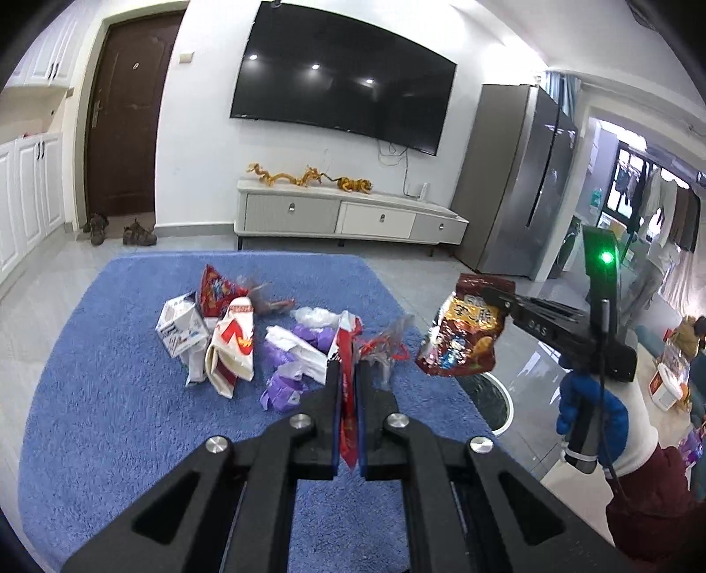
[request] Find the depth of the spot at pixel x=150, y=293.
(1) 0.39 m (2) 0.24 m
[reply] 1
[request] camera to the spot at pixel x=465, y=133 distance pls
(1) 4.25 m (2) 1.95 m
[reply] 2
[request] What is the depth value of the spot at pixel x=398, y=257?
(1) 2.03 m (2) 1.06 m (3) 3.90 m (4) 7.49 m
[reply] 1
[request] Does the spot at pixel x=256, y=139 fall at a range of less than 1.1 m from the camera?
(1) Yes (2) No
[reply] 2
